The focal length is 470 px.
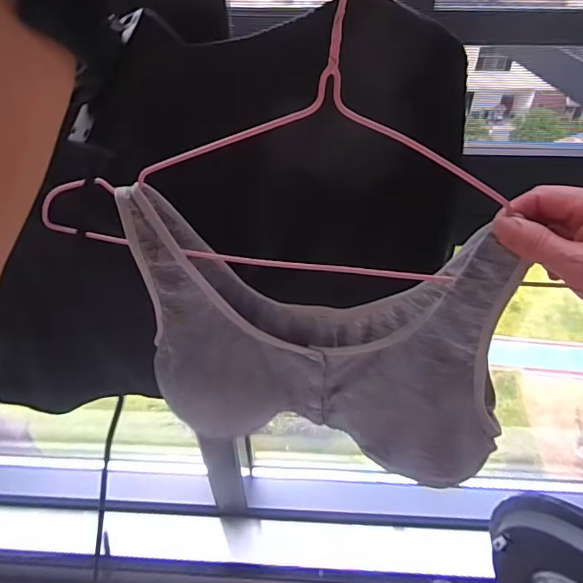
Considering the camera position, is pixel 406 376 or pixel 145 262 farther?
pixel 406 376

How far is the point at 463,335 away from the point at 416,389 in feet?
0.226

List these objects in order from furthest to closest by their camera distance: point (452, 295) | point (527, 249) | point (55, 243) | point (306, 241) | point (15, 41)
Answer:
point (306, 241), point (55, 243), point (452, 295), point (527, 249), point (15, 41)

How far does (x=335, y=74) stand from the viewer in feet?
0.843

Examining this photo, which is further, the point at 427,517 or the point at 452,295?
the point at 427,517

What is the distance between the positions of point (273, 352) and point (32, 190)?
0.270 metres

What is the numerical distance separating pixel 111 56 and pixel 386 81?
25.0cm

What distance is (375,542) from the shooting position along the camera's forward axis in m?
1.419

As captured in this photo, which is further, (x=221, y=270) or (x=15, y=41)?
(x=221, y=270)

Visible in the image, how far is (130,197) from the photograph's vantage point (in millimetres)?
317

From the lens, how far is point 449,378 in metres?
0.381

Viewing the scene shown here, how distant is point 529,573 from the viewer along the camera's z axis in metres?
0.901

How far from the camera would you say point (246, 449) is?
1125mm

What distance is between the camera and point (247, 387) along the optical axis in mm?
431

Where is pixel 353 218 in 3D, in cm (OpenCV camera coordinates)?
(6.9, -8.4, 51.9)

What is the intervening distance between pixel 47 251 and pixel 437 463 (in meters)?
0.407

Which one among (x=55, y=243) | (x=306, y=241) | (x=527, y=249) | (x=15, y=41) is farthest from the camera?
(x=306, y=241)

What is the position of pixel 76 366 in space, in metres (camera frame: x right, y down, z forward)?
(-0.247, 0.080, 0.563)

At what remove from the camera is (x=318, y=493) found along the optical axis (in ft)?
3.852

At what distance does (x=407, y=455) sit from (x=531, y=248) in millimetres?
234

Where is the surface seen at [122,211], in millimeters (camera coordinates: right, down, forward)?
(-118, -57, 324)

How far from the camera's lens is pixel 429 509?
3.551 ft

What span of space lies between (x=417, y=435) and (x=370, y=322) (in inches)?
4.06
